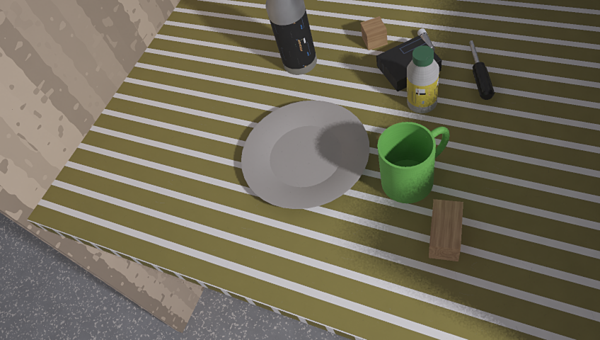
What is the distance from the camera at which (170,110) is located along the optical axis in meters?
0.915

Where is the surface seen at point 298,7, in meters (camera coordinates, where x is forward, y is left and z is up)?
(0.789, 0.003, 0.255)

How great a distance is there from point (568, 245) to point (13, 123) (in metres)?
0.822

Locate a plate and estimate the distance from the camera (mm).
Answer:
(305,154), 801 mm

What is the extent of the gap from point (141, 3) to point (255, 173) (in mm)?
448

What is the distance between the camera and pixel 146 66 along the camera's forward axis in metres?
0.990

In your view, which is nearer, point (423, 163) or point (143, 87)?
point (423, 163)

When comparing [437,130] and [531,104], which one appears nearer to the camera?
[437,130]

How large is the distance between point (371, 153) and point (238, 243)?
247 mm

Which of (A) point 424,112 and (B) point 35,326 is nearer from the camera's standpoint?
(A) point 424,112

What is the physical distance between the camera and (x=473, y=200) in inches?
27.91

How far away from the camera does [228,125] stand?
2.850 feet

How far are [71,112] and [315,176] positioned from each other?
450 millimetres

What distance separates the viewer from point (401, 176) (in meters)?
0.665

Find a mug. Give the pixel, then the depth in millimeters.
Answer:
(407,153), 745 millimeters

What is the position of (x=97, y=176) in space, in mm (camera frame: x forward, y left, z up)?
(864, 348, -12)

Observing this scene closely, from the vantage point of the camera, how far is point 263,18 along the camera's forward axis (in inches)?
39.43

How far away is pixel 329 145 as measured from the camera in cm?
80.1

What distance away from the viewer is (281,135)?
83.0 cm
